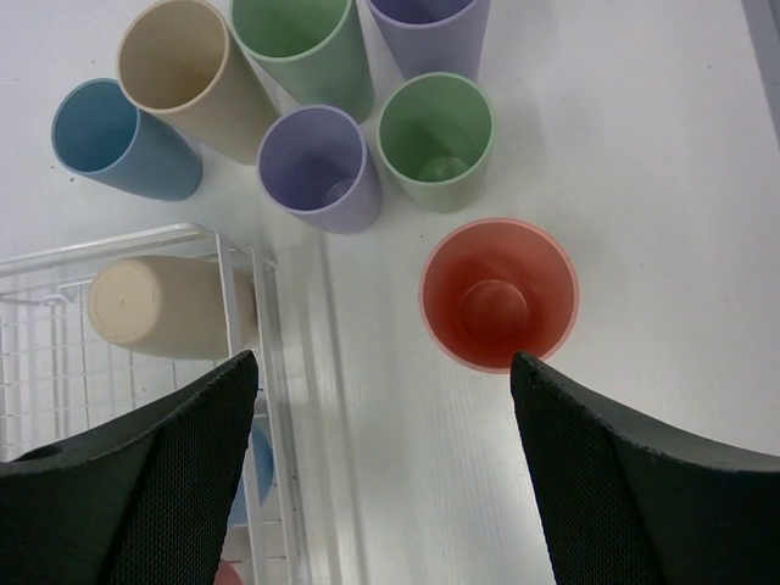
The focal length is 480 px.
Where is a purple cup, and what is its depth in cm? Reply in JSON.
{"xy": [432, 35], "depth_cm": 30.2}
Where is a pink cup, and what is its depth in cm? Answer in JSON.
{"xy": [500, 291], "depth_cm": 38.6}
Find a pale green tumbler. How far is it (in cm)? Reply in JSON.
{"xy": [436, 127], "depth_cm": 37.1}
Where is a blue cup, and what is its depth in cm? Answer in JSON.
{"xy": [106, 140], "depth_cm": 40.4}
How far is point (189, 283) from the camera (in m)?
0.303
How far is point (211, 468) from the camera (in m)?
0.109
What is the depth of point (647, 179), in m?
0.378
